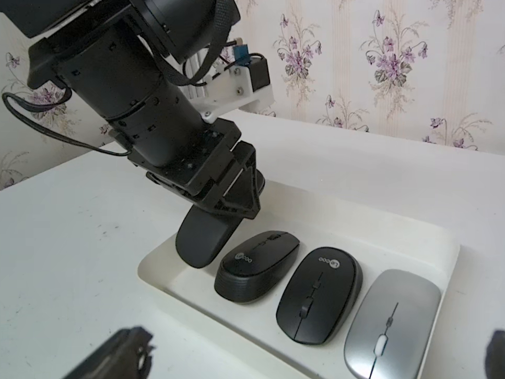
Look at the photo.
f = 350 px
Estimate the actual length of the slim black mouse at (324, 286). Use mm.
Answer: 87 mm
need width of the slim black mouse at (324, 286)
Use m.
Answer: 0.058 m
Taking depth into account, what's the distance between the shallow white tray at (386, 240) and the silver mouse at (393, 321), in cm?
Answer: 10.8 cm
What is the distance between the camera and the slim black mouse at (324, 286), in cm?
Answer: 31.6 cm
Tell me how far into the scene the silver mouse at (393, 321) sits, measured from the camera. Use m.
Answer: 0.283 m
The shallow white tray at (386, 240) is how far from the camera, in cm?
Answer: 38.3 cm
